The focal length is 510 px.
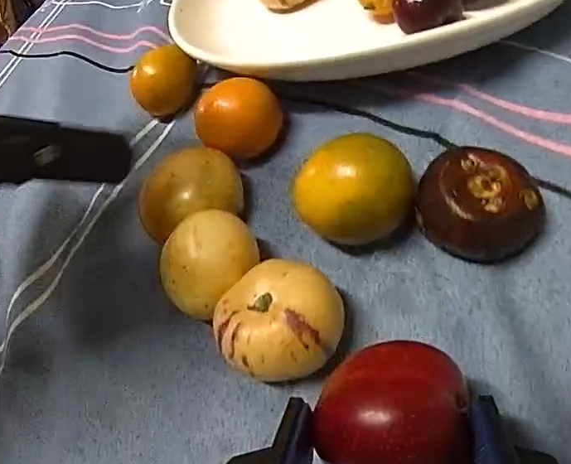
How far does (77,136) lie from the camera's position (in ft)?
0.509

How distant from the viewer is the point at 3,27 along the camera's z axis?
1693mm

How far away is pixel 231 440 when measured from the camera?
16.0 centimetres

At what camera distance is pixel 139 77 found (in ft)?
0.875

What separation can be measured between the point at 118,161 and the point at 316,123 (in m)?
0.094

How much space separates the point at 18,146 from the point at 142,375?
0.335 feet

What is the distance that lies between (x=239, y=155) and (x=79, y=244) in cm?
10.0

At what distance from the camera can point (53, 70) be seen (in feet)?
1.295

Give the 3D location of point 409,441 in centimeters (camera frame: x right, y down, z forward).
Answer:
(2.4, 4.3, 9.6)

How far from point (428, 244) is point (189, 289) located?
0.277 feet

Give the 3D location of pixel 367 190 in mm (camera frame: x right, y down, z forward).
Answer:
(26, -13, 160)

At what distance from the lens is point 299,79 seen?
0.215 meters

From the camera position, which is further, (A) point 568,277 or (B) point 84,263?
(B) point 84,263

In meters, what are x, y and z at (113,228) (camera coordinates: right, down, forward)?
(-0.088, -0.003, 0.248)

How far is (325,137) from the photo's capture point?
0.220 m

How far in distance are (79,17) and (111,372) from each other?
38.5 centimetres

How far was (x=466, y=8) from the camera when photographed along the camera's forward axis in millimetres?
228

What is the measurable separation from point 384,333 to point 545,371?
0.175 ft

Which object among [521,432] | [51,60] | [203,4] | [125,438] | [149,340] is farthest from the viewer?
[51,60]

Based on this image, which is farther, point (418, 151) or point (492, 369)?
point (418, 151)

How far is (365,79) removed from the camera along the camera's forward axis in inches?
9.08

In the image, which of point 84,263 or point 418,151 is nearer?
point 418,151

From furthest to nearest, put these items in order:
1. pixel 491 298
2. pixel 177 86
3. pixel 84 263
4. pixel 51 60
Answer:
1. pixel 51 60
2. pixel 177 86
3. pixel 84 263
4. pixel 491 298
